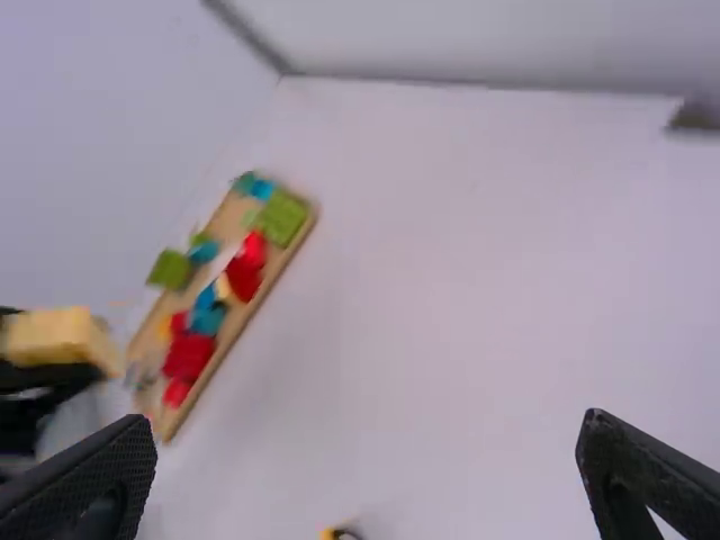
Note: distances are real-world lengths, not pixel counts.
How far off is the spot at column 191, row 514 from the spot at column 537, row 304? 0.414 m.
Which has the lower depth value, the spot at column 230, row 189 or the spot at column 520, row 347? The spot at column 520, row 347.
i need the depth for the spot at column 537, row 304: 0.322 m.
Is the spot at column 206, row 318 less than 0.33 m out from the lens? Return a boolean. False
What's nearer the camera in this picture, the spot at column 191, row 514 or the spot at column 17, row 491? The spot at column 17, row 491.
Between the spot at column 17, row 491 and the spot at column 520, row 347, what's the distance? 0.302 m.
